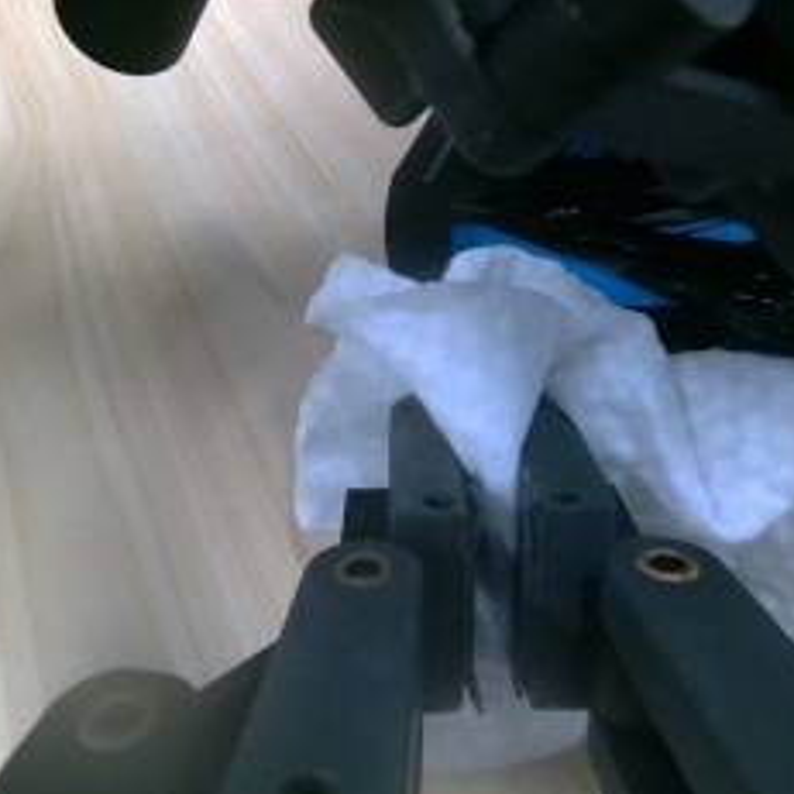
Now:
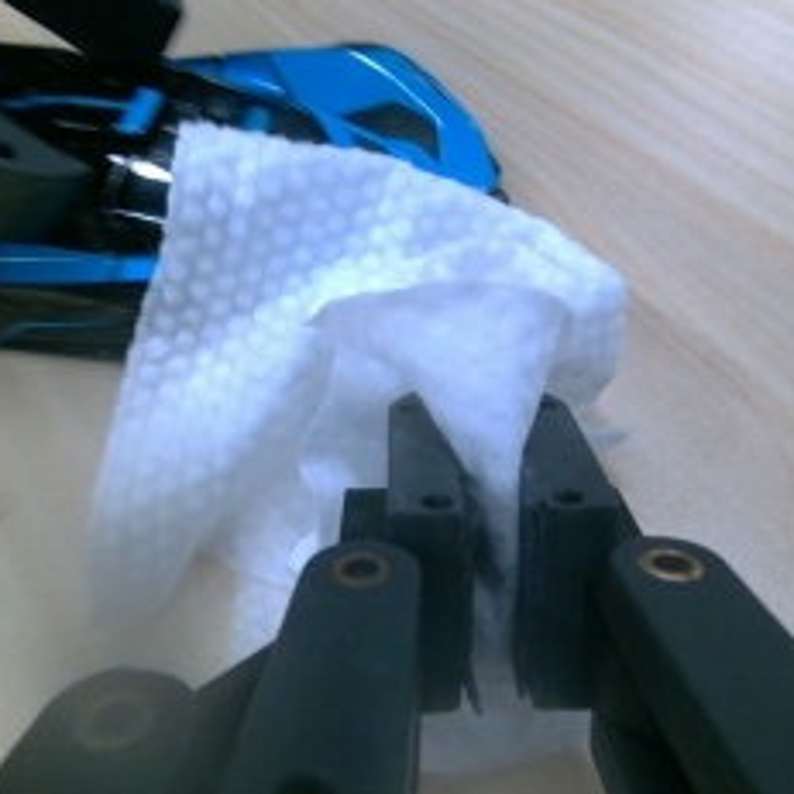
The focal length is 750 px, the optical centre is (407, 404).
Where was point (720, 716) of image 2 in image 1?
on the gripper
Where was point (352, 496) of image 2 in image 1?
on the gripper
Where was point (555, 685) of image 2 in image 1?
on the gripper
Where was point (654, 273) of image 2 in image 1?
out of view
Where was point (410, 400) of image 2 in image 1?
moved
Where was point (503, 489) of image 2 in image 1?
moved
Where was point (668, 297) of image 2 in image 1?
out of view
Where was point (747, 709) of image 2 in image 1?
on the gripper
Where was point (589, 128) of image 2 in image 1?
out of view
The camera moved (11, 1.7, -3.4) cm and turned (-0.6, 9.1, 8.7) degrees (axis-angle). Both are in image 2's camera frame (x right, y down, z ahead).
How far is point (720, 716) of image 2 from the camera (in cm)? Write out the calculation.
Match in image 1: it moves with the camera, so can't triangulate
Depth by eye ≈ 4.8 cm
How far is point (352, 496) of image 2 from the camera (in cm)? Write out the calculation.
Match in image 1: it moves with the camera, so can't triangulate
Depth by eye ≈ 8.1 cm
